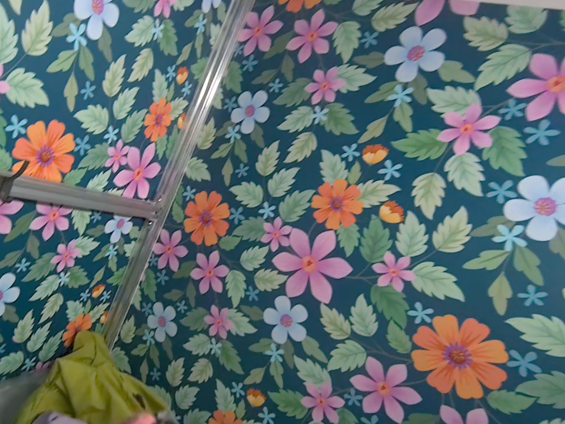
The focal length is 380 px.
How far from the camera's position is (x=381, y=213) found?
0.756 m

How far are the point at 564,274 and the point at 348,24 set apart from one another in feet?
1.674

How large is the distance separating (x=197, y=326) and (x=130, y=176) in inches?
14.09

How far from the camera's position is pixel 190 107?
0.860 m

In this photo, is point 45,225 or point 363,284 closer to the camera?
point 45,225

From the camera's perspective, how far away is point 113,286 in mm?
857

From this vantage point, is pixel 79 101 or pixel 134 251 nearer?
pixel 79 101

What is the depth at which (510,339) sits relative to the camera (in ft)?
2.267

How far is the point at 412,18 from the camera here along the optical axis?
2.535ft

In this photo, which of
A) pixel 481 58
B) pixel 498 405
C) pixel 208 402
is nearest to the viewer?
pixel 498 405

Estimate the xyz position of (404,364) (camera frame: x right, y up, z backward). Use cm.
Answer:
(19.1, -24.5, -72.8)

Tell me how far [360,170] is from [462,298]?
25.1 centimetres

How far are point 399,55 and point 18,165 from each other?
68.4cm

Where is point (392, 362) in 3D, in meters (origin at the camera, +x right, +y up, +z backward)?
(0.176, -0.245, -0.733)

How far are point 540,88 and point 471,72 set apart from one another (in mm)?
87

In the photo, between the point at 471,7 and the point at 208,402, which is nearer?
the point at 471,7

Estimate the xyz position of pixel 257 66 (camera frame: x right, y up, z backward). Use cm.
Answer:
(-6.3, 29.7, -85.8)

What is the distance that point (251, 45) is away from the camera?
34.20 inches

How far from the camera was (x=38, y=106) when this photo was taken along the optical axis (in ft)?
1.671

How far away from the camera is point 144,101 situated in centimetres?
71.7

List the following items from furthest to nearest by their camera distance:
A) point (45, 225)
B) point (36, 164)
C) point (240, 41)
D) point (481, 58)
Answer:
point (240, 41)
point (481, 58)
point (45, 225)
point (36, 164)

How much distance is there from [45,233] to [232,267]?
400 millimetres

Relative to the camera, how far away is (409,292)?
2.407ft
